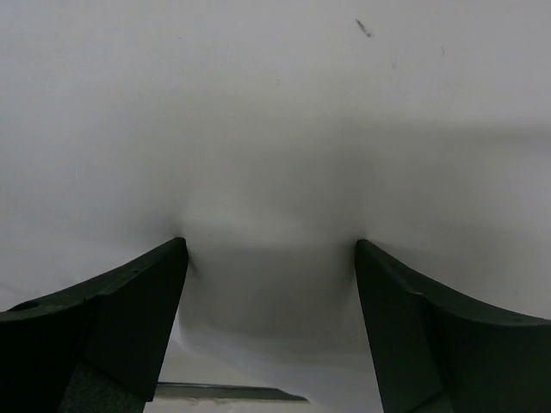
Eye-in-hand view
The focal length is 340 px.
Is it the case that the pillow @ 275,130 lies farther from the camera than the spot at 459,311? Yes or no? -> Yes
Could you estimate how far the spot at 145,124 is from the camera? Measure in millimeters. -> 124 mm
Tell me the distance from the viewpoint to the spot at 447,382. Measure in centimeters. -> 6.6 cm
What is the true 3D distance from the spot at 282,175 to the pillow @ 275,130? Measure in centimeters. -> 1.7 cm
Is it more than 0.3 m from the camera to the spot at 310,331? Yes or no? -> No
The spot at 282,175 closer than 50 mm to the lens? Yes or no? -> No
